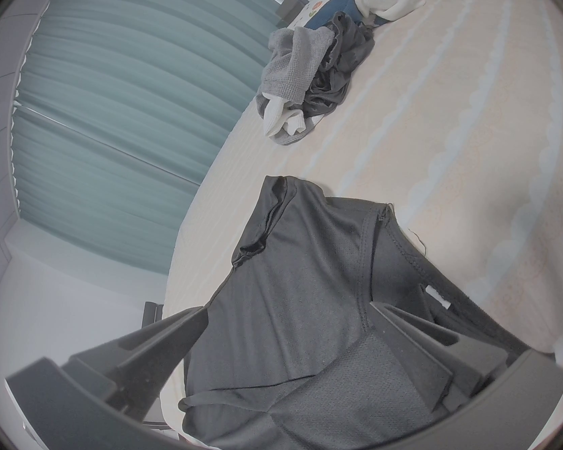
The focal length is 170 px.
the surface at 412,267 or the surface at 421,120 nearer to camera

the surface at 412,267

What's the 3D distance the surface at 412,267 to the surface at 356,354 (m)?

around 0.08 m

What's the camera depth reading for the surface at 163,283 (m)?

around 2.17 m

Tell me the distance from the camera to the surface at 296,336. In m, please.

around 0.16 m

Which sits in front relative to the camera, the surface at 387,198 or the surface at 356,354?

the surface at 356,354

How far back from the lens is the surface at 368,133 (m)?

around 0.18 m

